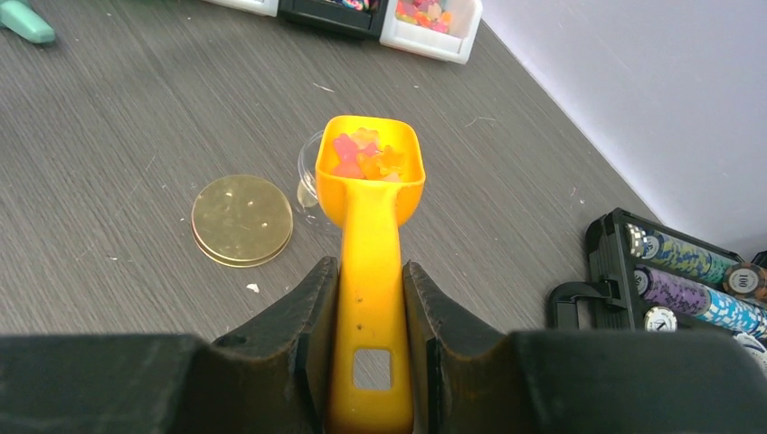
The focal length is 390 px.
[request] What is the true 3D distance from the orange scoop seen at (365, 205) to the gold disc seen at (241, 212)? Answer in a sentence.
[reply] The orange scoop seen at (365, 205) and the gold disc seen at (241, 212) sit about 20.2 cm from each other.
[request] Is the gold disc small enough across to fit a 20 cm opening? Answer yes or no.
[reply] yes
[request] Can you tell me whether the orange scoop or the gold disc is closer to the camera? Answer in a sentence.
[reply] Of the two, the orange scoop and the gold disc, the one nearest the camera is the orange scoop.
